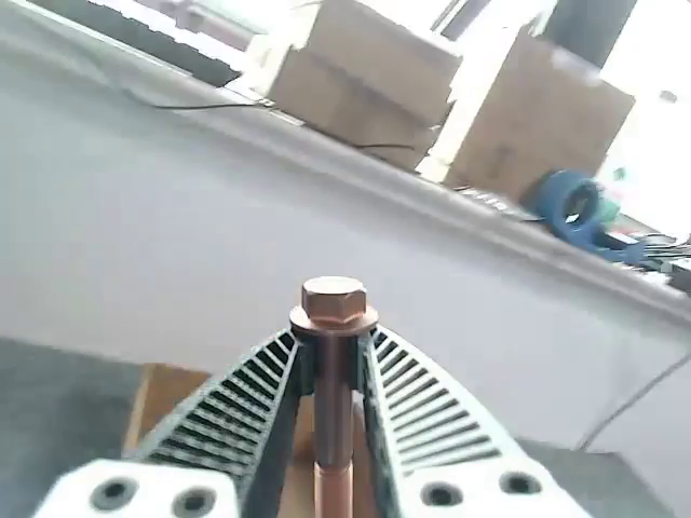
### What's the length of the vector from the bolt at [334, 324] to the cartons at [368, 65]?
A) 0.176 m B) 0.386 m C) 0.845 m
B) 0.386 m

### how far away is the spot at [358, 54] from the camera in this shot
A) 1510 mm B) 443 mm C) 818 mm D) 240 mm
B) 443 mm

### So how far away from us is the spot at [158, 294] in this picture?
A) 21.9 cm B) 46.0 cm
B) 46.0 cm

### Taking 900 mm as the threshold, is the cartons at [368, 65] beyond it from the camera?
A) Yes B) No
B) No

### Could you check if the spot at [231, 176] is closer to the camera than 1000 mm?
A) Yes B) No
A) Yes

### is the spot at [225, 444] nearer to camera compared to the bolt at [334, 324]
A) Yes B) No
A) Yes

